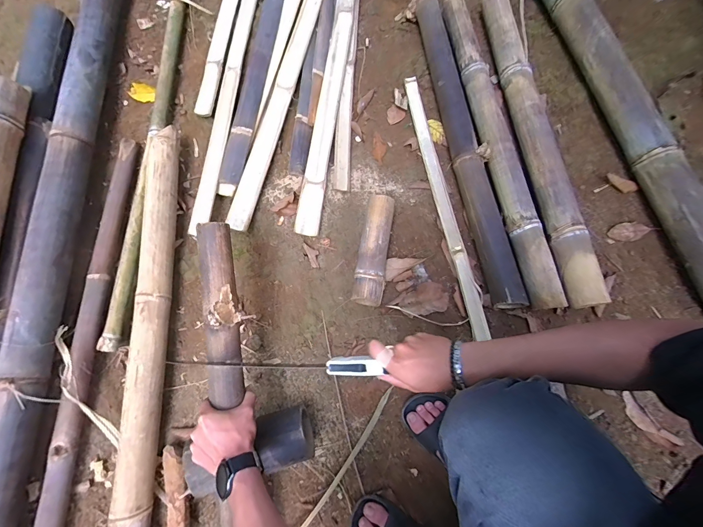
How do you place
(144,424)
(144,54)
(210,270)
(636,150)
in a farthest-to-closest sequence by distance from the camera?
(144,54), (636,150), (144,424), (210,270)

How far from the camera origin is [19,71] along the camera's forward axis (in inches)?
30.55

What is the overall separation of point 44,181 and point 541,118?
1.127m

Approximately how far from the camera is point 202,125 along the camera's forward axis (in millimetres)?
830

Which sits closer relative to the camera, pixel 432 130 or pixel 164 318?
pixel 164 318

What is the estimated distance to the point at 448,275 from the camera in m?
0.757

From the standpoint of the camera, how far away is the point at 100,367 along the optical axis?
0.677 metres

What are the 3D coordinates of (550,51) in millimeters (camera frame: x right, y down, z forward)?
(573, -609, 932)

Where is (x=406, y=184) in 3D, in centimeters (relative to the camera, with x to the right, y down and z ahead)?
(13.9, -20.1, 82.1)

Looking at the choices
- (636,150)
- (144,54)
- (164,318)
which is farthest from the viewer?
(144,54)

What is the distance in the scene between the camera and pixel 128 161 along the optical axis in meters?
0.763

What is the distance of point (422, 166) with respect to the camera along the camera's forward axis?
0.834 metres

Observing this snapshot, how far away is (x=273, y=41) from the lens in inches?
33.73

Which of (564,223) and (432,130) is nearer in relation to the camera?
(564,223)

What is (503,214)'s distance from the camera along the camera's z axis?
0.754 m

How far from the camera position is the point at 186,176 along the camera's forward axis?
79.8 centimetres

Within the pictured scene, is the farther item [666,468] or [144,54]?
[144,54]

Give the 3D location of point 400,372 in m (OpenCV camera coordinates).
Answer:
(0.065, 0.146, 0.433)

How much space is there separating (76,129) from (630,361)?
3.492 ft

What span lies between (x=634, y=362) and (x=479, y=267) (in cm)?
41.2

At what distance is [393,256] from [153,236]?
0.527 metres

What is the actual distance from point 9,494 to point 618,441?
112.1 centimetres

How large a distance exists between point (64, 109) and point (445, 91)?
0.896m
